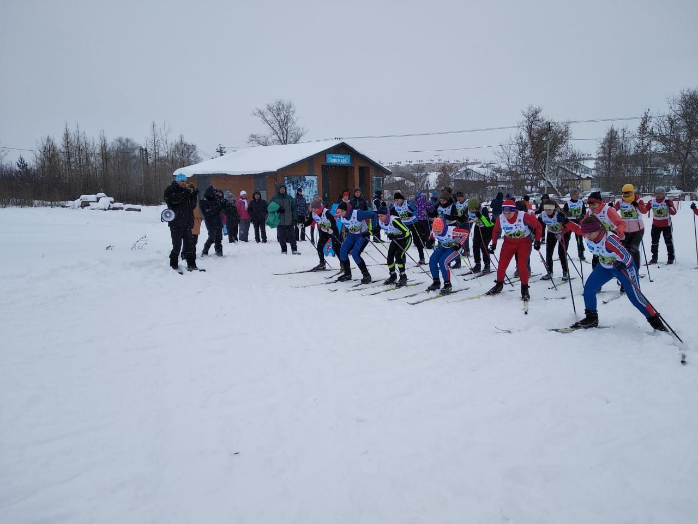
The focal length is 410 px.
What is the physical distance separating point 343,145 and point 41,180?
72.7 ft

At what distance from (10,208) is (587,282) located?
74.9 ft

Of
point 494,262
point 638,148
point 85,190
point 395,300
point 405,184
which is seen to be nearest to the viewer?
point 395,300

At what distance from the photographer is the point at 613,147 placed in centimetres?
4188

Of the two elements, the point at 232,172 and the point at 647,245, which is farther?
the point at 232,172

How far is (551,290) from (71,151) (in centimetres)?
4339

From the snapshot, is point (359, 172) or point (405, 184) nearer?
point (359, 172)

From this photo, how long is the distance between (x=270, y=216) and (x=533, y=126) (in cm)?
3160

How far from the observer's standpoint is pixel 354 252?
870cm

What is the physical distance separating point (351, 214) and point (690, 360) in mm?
6038

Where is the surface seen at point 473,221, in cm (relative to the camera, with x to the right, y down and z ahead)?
(298, -97, 970)

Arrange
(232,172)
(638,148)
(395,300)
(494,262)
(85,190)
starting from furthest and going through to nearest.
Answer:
1. (638,148)
2. (85,190)
3. (232,172)
4. (494,262)
5. (395,300)

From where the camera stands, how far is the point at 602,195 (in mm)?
33625

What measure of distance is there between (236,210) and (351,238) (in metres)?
4.86

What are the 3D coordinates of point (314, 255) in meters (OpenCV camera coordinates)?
(-1.04, -0.21, 12.33)

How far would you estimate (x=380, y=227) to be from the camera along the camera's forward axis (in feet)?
29.7

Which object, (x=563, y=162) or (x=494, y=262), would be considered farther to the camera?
(x=563, y=162)

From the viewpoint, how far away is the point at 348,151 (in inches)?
940

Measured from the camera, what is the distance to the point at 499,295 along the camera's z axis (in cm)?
725

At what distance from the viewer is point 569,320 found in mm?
5660

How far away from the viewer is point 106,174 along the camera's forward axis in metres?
37.0

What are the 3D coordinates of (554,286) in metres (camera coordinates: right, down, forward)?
(3.72, 0.44, 7.34)

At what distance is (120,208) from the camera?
25531 mm
